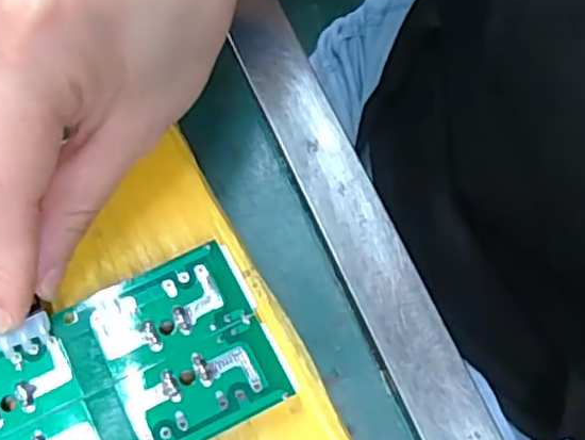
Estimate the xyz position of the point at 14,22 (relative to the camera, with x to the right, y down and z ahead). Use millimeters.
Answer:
(-64, -45, 152)

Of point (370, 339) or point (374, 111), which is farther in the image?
point (374, 111)

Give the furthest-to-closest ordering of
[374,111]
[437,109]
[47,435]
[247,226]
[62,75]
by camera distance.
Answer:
[374,111]
[437,109]
[247,226]
[47,435]
[62,75]

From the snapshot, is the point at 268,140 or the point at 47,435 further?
the point at 268,140

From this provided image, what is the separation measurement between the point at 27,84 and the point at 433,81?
0.245 meters

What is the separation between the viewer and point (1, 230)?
0.540 feet

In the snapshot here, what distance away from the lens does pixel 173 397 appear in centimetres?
19.4

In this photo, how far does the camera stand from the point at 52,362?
194 mm

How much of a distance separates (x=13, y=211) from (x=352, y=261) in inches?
4.69

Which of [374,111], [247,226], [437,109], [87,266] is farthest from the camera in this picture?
[374,111]

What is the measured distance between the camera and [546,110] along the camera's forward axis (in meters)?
0.242

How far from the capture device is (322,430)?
21.0cm

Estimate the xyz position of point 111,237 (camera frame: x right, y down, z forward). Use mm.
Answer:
(-60, 6, 219)

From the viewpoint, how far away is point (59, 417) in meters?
0.189

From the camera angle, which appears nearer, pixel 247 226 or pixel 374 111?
pixel 247 226

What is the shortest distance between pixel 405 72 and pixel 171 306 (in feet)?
0.768

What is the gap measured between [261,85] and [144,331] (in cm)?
10.9

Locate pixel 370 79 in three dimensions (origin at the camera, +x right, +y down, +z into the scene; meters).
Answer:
(0.048, -0.088, 0.439)

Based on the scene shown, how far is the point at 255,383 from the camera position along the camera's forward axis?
0.651ft

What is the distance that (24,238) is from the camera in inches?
6.65

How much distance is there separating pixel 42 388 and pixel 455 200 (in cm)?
21.1

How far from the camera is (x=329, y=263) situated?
24.2 cm

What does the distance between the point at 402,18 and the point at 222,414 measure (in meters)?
0.321
